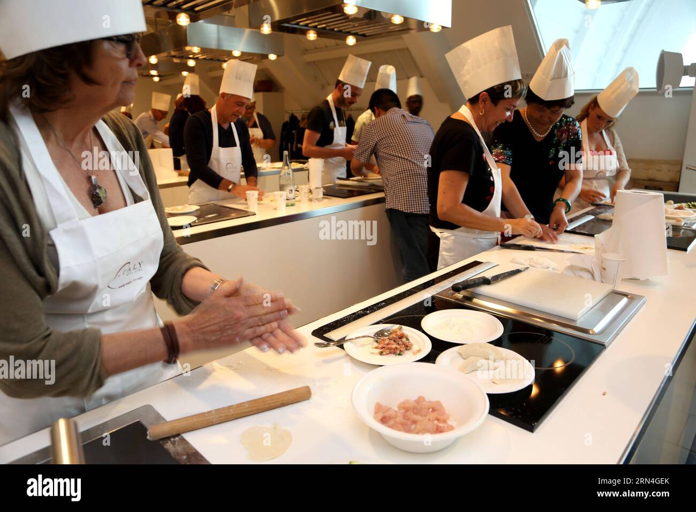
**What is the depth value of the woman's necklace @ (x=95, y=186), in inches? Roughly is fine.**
The depth is 47 inches.

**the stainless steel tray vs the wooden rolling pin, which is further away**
The stainless steel tray sits farther back.

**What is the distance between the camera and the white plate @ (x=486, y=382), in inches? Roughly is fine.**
44 inches from the camera.

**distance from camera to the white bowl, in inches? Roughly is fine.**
Approximately 42 inches.

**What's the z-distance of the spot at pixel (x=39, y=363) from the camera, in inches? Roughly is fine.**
Maybe 38 inches.

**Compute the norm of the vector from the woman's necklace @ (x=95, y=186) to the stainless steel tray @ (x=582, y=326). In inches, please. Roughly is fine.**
It comes to 44 inches.

